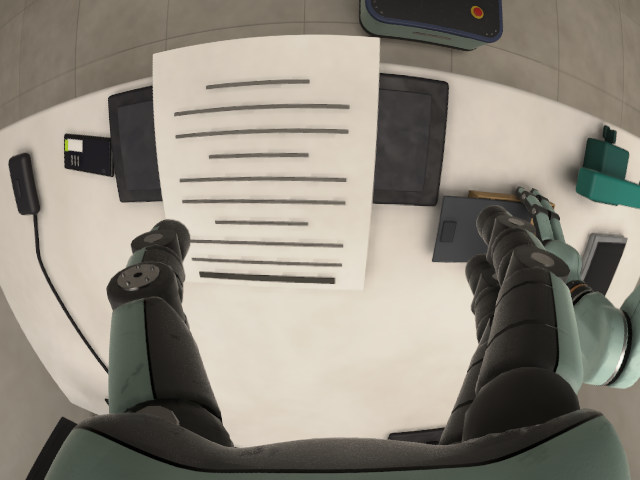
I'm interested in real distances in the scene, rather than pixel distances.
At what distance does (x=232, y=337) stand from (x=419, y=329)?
15.73 inches

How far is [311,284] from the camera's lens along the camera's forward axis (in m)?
0.49

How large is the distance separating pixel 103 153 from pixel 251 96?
0.31 m

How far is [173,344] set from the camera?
67mm

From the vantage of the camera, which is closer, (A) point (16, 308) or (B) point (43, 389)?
(A) point (16, 308)

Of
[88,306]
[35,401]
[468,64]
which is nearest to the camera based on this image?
[88,306]

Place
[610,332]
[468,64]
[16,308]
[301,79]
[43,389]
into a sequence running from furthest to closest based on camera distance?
[43,389], [468,64], [16,308], [301,79], [610,332]

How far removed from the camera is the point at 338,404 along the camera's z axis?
2.252 ft

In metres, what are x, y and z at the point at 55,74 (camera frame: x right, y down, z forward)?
(-1.439, -0.900, 0.936)

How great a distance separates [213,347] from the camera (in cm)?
61.0

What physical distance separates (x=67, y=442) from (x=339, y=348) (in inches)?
23.97

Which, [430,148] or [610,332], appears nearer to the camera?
[610,332]

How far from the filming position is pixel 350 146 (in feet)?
1.30

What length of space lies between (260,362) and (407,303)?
35.4 centimetres

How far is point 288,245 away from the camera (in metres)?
0.46

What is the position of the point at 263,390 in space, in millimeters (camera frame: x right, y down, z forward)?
(-144, 384, 670)

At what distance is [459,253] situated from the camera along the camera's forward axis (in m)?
0.45

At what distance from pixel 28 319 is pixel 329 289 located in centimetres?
110.3

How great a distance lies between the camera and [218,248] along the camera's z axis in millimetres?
469

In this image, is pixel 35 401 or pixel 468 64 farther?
pixel 35 401

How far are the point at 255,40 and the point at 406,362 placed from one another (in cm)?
68.7

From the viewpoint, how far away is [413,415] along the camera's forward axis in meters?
0.71

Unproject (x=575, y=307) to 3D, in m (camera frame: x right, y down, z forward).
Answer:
(0.295, 0.078, 0.240)
